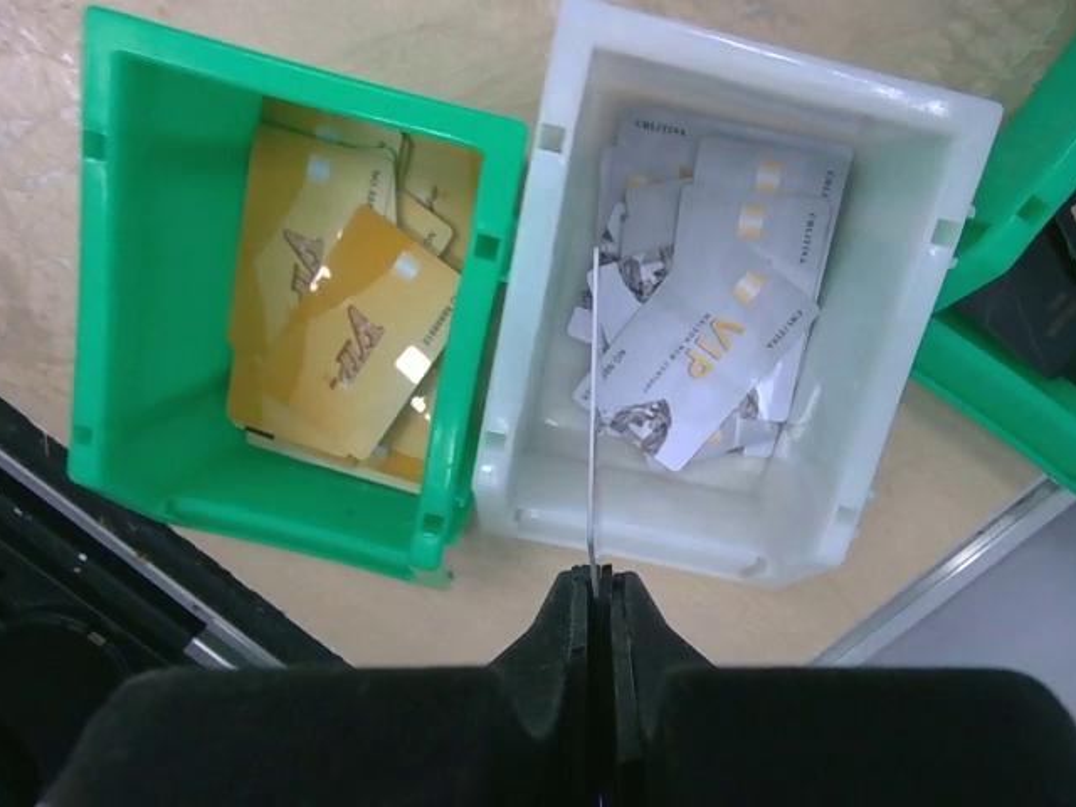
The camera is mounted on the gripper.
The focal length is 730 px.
Q1. Of the silvery card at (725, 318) and the green bin at (165, 150), which object has the smaller physical size? Answer in JSON.
A1. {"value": "silvery card"}

Q2. Using the white bin at (748, 520) as the anchor, which vertical direction in the image is the green bin at (165, 150)? Answer up or down. Answer in JSON.
A2. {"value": "up"}

Q3. What 3D move in camera directions (left/right, up/down, forward/back) takes the silvery card at (725, 318) to the position of the white bin at (748, 520)? I need it in cm. Positive means right and down and forward. Answer in JSON.
A3. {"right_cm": 1.2, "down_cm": 7.8, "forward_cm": 1.6}

Q4. The white bin at (748, 520): which way does the green bin at (165, 150) have to move to get there, right or left? Answer in JSON.
A4. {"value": "right"}

